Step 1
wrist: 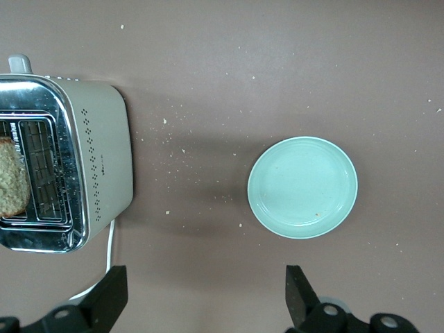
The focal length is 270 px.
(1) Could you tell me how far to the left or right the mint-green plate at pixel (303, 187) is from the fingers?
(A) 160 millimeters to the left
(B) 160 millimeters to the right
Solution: B
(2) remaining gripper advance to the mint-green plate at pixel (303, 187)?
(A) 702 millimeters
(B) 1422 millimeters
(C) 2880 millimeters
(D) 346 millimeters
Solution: D
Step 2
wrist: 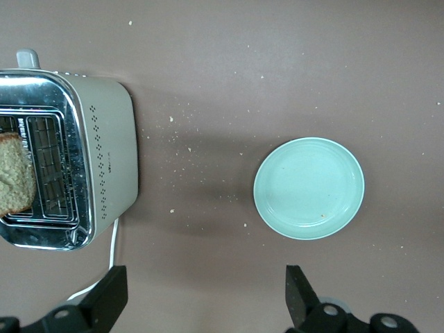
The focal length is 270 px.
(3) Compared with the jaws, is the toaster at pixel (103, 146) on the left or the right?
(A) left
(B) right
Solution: A
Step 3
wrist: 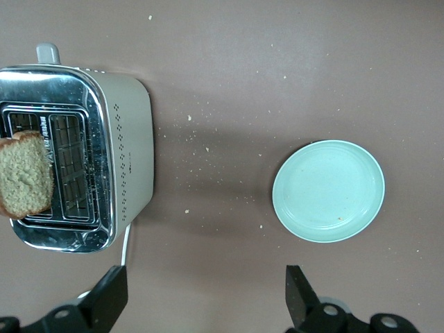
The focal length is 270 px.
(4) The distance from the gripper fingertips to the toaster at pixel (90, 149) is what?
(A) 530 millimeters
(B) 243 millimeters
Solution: B
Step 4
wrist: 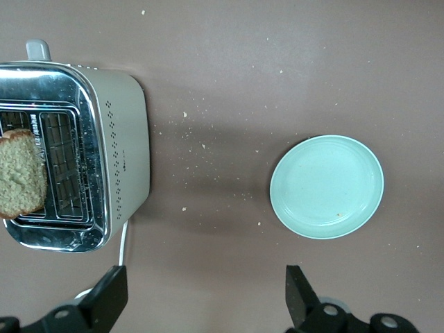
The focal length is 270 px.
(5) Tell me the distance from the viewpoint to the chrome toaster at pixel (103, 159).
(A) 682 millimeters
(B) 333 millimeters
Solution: B
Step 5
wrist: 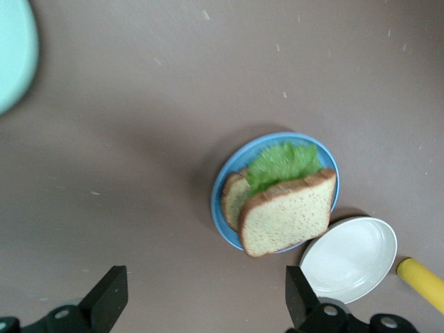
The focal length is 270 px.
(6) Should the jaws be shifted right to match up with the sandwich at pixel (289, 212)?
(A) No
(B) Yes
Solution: B
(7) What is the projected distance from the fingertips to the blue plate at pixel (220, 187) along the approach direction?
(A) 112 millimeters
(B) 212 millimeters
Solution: B
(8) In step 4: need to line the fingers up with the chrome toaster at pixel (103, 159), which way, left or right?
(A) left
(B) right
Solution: A
